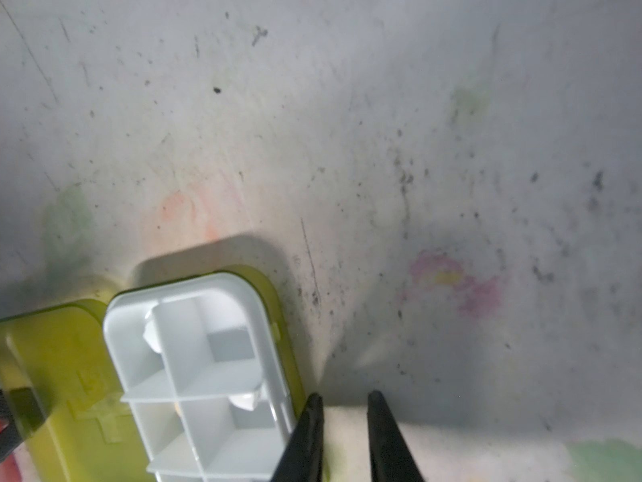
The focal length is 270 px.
Does pixel (625, 311) sit beyond the 4 centimeters mark from the camera?
Options: No | Yes
Yes
Which object, pixel (347, 19) or pixel (114, 102), has more distance to the camera?
Options: pixel (114, 102) | pixel (347, 19)
pixel (114, 102)
I want to know how far pixel (427, 303) is from the camera.
Options: 8.3 centimeters | 5.0 centimeters
8.3 centimeters
Straight-line distance, pixel (625, 311) to pixel (427, 303)?
Options: 2.6 centimeters | 19.9 centimeters | 5.1 centimeters | 10.1 centimeters
5.1 centimeters
What distance is pixel (622, 220) from the camera at?
Options: 6.5 centimeters | 9.5 centimeters | 13.9 centimeters | 4.4 centimeters
6.5 centimeters
Pixel (622, 220) from pixel (384, 220), distance?
Options: 19.8 centimeters | 6.0 centimeters | 10.9 centimeters | 3.3 centimeters
6.0 centimeters
